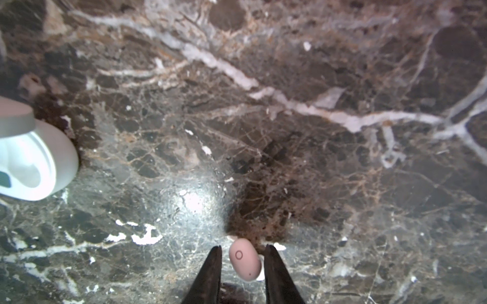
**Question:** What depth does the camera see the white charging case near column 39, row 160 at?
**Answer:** 8.2 cm

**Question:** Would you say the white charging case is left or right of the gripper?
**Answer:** left

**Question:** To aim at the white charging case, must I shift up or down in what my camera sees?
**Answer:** up

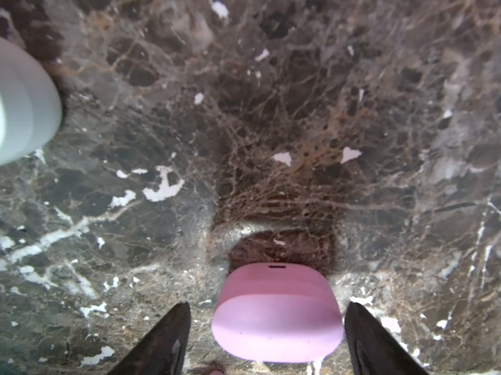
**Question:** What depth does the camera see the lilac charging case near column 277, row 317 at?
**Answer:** 8.5 cm

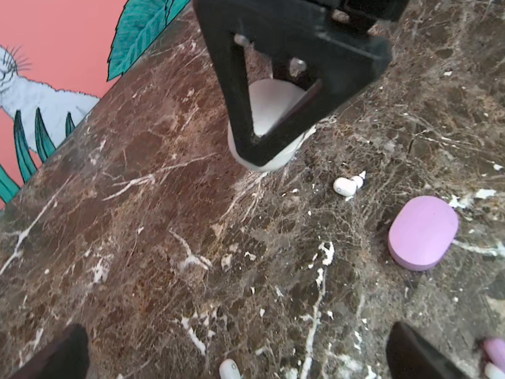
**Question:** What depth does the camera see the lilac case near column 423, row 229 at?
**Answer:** 24.7 cm

